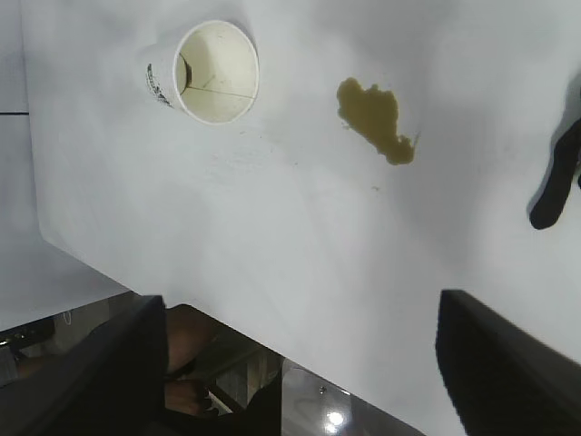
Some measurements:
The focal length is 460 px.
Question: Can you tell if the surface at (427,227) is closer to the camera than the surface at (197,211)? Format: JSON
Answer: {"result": true}

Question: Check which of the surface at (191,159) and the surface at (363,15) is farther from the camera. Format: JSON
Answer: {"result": "surface at (191,159)"}

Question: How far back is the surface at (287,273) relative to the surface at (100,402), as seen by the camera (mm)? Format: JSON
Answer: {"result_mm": 333}

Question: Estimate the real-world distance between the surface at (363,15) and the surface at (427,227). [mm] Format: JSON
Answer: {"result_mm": 163}

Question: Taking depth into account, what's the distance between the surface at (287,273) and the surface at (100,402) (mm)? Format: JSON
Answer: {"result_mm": 336}

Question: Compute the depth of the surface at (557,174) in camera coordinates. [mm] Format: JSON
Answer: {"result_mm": 271}

